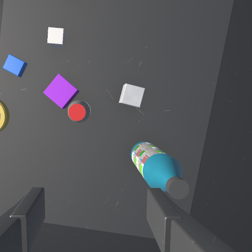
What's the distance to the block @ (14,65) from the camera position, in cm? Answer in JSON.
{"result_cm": 43.6}

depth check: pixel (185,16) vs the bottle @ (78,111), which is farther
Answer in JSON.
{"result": "pixel (185,16)"}

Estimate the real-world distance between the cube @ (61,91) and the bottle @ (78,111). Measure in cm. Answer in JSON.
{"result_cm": 10.6}

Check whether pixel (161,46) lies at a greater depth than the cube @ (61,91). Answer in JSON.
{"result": true}

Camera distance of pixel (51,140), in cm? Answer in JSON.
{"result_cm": 48.7}

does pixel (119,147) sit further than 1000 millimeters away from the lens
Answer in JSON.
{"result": false}

